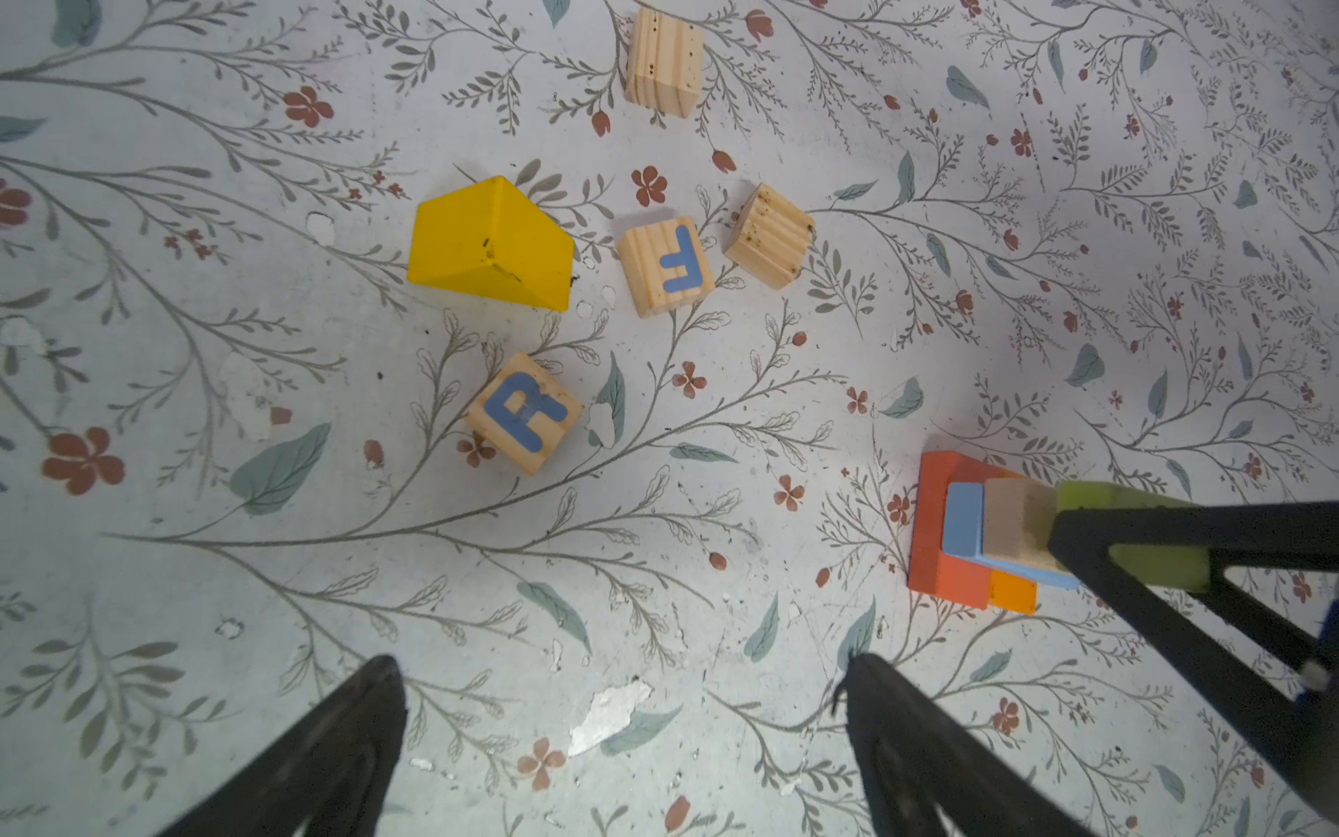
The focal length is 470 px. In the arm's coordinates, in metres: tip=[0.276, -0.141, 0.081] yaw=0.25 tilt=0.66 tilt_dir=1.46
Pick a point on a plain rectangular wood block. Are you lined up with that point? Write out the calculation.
Plain rectangular wood block: pixel (1020, 501)
Spot straight below the gripper: (567, 599)
Offset right in the image ≈ 0.164 m
Offset up in the image ≈ 0.031 m
Image right, in the arm's axes = (cos(yaw), sin(yaw)) = (cos(0.25), sin(0.25)) = (0.969, 0.247)
Image up, in the arm's axes = (-sin(yaw), cos(yaw)) = (-0.247, 0.969)
Move = offset right · image right + offset up · image up = 0.164 · (0.969, 0.247) + 0.031 · (-0.247, 0.969) = (0.151, 0.071) m
Goal = tip + move = (0.276, -0.141) + (0.151, 0.071) = (0.427, -0.070) m
Length of the move = √(0.151² + 0.071²) = 0.167 m
Lined up (within 0.02 m)? 0.167 ≥ 0.02, so no
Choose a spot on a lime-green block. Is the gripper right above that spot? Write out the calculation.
Lime-green block: pixel (1160, 565)
Spot straight below the gripper: (567, 599)
Offset right in the image ≈ 0.192 m
Offset up in the image ≈ 0.012 m
Image right, in the arm's axes = (cos(yaw), sin(yaw)) = (cos(0.25), sin(0.25)) = (0.969, 0.247)
Image up, in the arm's axes = (-sin(yaw), cos(yaw)) = (-0.247, 0.969)
Move = offset right · image right + offset up · image up = 0.192 · (0.969, 0.247) + 0.012 · (-0.247, 0.969) = (0.183, 0.059) m
Goal = tip + move = (0.276, -0.141) + (0.183, 0.059) = (0.459, -0.082) m
Length of the move = √(0.183² + 0.059²) = 0.192 m
Lined up (within 0.02 m)? 0.192 ≥ 0.02, so no
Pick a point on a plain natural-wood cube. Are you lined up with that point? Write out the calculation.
Plain natural-wood cube: pixel (774, 231)
Spot straight below the gripper: (567, 599)
Offset right in the image ≈ 0.084 m
Offset up in the image ≈ 0.138 m
Image right, in the arm's axes = (cos(yaw), sin(yaw)) = (cos(0.25), sin(0.25)) = (0.969, 0.247)
Image up, in the arm's axes = (-sin(yaw), cos(yaw)) = (-0.247, 0.969)
Move = offset right · image right + offset up · image up = 0.084 · (0.969, 0.247) + 0.138 · (-0.247, 0.969) = (0.047, 0.154) m
Goal = tip + move = (0.276, -0.141) + (0.047, 0.154) = (0.323, 0.013) m
Length of the move = √(0.047² + 0.154²) = 0.161 m
Lined up (within 0.02 m)? 0.161 ≥ 0.02, so no
